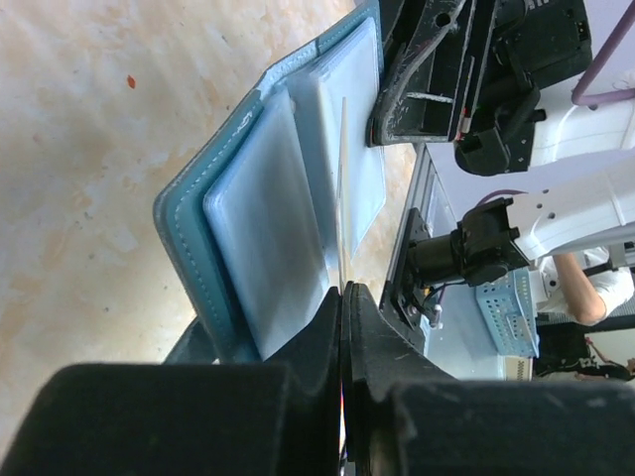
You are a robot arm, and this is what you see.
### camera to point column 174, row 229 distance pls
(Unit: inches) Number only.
4

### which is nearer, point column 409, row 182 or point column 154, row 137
point column 154, row 137

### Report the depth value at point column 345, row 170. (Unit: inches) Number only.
7

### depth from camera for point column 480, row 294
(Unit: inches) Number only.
34

